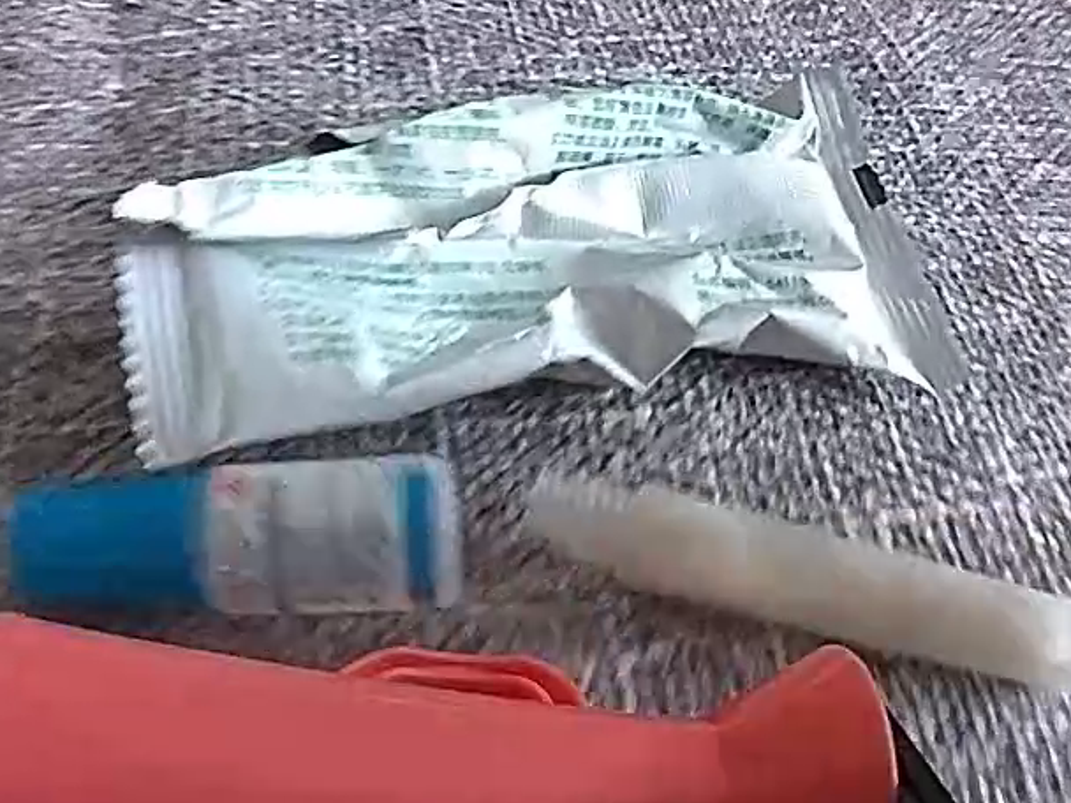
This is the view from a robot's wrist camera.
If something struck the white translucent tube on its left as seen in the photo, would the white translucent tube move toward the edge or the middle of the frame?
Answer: the edge
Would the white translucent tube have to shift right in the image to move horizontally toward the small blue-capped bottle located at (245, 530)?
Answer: no
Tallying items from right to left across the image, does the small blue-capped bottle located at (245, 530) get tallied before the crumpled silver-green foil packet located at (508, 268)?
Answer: no
